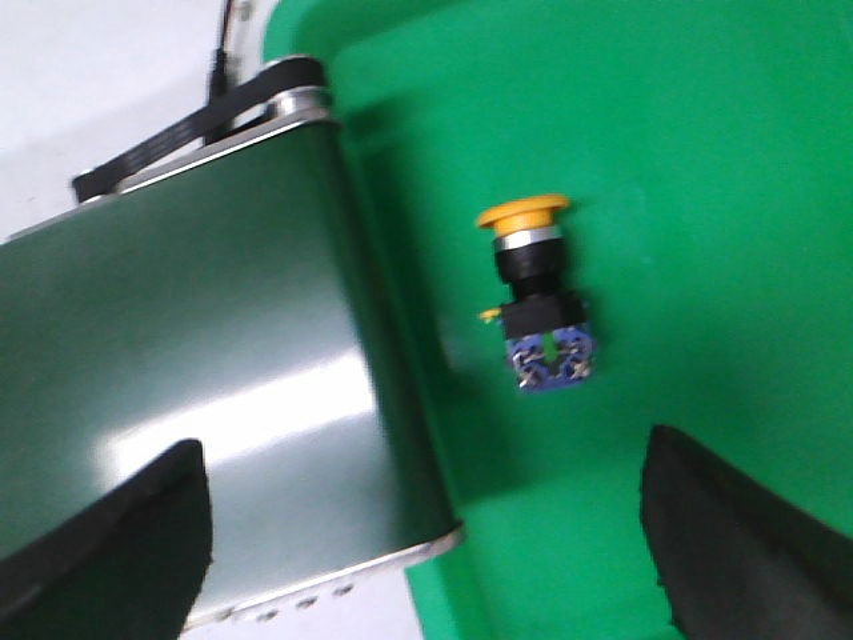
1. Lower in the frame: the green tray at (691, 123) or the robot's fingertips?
the robot's fingertips
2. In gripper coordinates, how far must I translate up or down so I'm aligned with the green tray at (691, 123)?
up by 4 cm
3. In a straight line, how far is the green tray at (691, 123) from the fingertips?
23 cm
